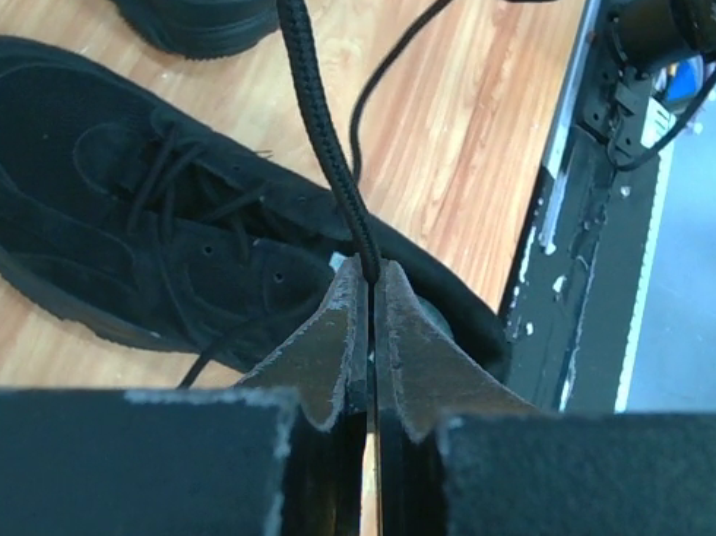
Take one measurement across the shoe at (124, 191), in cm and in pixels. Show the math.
Actual size ≈ 10.7 cm
Edge pixels: (56, 315), (172, 107)
Size in pixels = √((172 - 56)² + (315 - 107)²) = 238 px
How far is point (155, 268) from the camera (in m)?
0.253
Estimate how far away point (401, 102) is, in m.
0.415
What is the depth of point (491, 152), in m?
0.449
